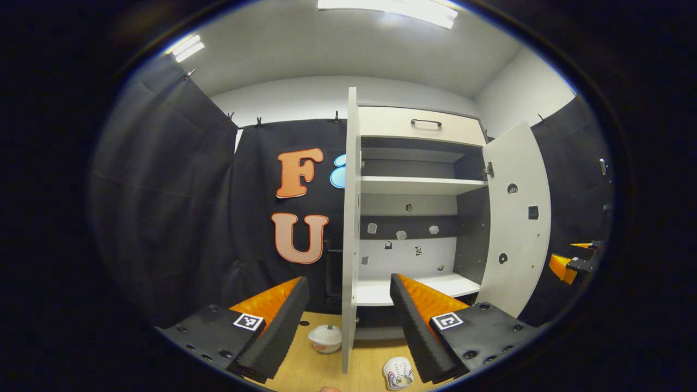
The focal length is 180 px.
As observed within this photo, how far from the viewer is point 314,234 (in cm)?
97.0

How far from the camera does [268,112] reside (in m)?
1.668

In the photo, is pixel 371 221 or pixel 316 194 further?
pixel 316 194

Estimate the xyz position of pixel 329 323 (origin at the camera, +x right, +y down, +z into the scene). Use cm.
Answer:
(-11.2, 83.7, 77.1)

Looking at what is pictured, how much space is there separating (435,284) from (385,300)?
0.246m

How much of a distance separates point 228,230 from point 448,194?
1236 millimetres

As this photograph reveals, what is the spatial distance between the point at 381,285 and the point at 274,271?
723 millimetres

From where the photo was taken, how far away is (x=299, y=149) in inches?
40.82

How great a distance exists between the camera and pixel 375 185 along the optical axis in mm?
593

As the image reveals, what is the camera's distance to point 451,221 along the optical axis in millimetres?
680

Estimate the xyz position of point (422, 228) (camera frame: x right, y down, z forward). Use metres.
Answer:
(0.311, 0.144, 0.682)

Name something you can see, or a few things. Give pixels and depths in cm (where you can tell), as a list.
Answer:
- shoe cabinet (420, 188): 60.8 cm
- wooden floor (316, 372)

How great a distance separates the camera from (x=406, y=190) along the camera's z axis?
0.651 metres

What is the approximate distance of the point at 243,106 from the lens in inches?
66.55

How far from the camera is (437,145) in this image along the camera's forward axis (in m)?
0.577

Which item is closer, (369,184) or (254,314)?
(254,314)

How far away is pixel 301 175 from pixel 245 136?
57.1 centimetres

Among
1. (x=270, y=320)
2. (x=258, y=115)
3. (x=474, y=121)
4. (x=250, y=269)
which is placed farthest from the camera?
(x=258, y=115)
